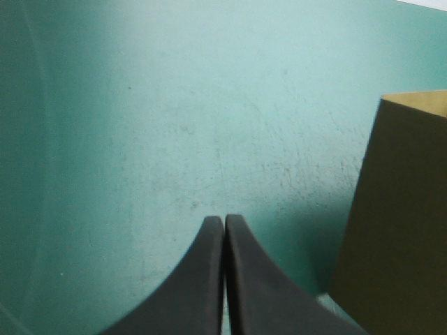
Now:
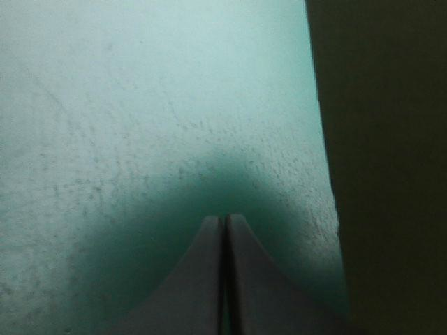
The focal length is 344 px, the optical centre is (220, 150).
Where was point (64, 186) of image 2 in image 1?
[267, 165]
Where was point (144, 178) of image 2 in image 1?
[316, 166]
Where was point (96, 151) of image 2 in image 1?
[283, 144]
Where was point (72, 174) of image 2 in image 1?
[271, 158]
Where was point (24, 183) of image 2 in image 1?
[245, 161]
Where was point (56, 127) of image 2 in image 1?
[258, 126]
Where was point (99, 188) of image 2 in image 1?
[288, 169]
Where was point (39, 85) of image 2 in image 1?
[246, 99]
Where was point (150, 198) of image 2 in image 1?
[322, 180]
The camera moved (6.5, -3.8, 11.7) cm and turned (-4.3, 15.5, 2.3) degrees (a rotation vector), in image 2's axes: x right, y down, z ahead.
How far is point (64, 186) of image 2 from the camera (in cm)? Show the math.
Match in image 1: (267, 165)
Lens distortion: small
Corrected for the turn = (267, 165) rotated by (4.3, -15.5, -2.3) degrees = (173, 139)
Parallax in x = 173 - 64 = 109 px
Pixels from centre = 173 - 220 = -47 px
Depth = (focal length × move right - pixels from centre × move ahead) / parallax = (344 × 6.5 - (-47) × 11.7) / 109 = (2236 - (-549.9)) / 109 = 2785.9 / 109 = 25.6 cm
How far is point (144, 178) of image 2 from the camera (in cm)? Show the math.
Match in image 1: (316, 166)
Lens distortion: small
Corrected for the turn = (316, 166) rotated by (4.3, -15.5, -2.3) degrees = (221, 138)
Parallax in x = 221 - 144 = 77 px
Pixels from centre = 221 - 220 = 1 px
Depth = (focal length × move right - pixels from centre × move ahead) / parallax = (344 × 6.5 - 1 × 11.7) / 77 = (2236 - 11.7) / 77 = 2224.3 / 77 = 28.9 cm
